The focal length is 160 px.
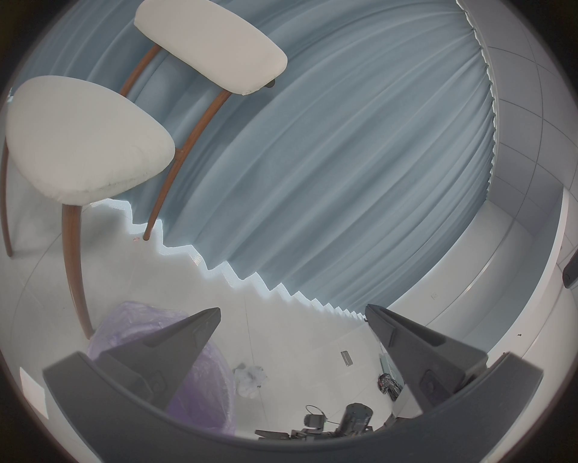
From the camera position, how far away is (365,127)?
540 mm

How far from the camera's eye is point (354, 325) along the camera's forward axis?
147.7 centimetres

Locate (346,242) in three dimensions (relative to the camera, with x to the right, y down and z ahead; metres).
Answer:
(0.335, 0.064, 0.877)

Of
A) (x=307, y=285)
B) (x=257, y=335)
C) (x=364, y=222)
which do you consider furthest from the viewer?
(x=307, y=285)

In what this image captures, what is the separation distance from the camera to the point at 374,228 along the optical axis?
828 millimetres

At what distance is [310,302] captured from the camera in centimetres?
117.3

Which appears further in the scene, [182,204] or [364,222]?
[364,222]

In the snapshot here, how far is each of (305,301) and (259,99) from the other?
1.221 metres

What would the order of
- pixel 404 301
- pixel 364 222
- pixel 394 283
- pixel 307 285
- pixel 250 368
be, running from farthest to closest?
pixel 404 301
pixel 394 283
pixel 307 285
pixel 364 222
pixel 250 368

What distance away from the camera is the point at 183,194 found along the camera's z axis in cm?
48.9

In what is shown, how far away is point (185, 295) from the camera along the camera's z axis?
0.495 m

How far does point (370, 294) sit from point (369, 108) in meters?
1.577

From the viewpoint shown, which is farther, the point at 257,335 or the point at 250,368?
the point at 257,335

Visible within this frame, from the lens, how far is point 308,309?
1077 mm

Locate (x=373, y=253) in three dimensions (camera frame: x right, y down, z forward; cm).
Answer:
(58.7, 14.8, 100.9)

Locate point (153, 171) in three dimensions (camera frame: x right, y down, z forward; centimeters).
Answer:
(-20.8, -9.2, 18.1)

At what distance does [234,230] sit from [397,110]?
34.21 inches

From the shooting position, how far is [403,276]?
58.45 inches

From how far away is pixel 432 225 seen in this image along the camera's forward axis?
107.0 cm

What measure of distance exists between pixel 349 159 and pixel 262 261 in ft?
1.906

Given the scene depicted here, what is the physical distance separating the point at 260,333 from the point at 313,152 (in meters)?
0.766

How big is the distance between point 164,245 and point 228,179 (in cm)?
37.9
